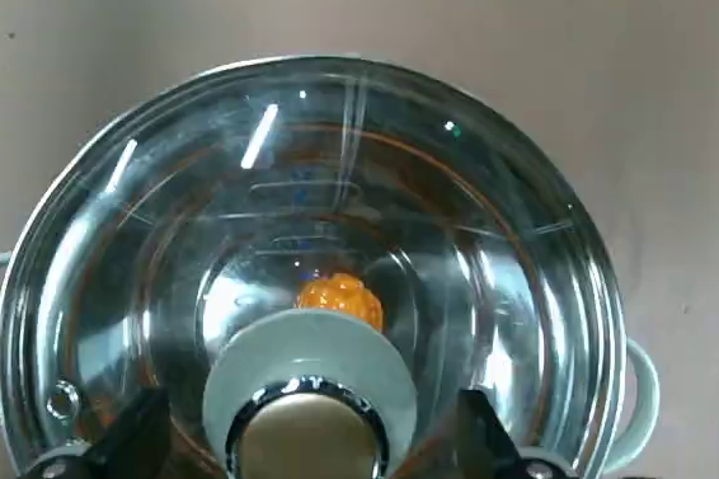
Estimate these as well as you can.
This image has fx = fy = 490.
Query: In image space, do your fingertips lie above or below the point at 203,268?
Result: In the camera image, the fingertips are below the point at 203,268.
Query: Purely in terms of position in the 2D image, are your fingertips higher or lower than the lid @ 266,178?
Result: The fingertips are lower in the 2D image.
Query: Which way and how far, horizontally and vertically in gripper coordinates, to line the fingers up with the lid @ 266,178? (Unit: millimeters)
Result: Shift 27 millimeters to the left and 69 millimeters up.
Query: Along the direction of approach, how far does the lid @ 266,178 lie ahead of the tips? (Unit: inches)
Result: 2.9 inches ahead.
